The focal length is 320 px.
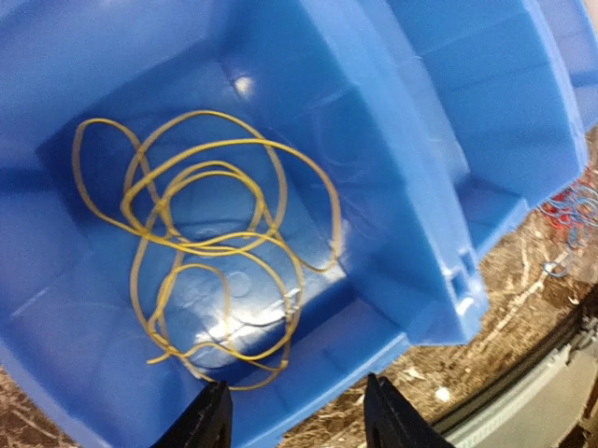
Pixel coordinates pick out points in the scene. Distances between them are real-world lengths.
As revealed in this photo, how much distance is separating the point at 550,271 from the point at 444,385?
0.749ft

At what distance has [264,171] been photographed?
0.194 m

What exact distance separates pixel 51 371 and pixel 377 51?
150 millimetres

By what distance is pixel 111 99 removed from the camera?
0.516 feet

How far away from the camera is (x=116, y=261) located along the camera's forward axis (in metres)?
0.170

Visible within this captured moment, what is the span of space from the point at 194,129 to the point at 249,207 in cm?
5.8

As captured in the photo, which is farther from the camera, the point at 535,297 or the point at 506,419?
the point at 506,419

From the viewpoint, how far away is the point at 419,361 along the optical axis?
0.867 ft

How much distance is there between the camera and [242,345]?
20.4cm

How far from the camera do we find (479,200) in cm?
24.0

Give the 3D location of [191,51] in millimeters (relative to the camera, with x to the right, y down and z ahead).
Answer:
(-61, -105, 168)

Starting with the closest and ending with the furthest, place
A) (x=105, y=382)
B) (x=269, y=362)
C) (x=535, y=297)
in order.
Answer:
(x=105, y=382)
(x=269, y=362)
(x=535, y=297)

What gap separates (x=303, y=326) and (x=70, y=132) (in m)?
0.195

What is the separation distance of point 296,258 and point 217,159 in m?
0.080

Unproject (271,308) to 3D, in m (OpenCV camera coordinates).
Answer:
(-0.013, 0.055, 0.207)

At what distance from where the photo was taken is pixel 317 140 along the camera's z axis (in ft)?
0.444

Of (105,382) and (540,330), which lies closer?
(105,382)

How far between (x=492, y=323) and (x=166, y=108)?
0.370 metres

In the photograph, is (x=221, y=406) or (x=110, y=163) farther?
(x=110, y=163)

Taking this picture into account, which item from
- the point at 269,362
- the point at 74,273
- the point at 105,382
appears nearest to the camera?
the point at 105,382

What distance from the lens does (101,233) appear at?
0.544 feet

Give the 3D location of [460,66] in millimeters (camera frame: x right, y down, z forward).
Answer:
(126, -119, 197)

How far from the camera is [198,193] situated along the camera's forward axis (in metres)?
0.183
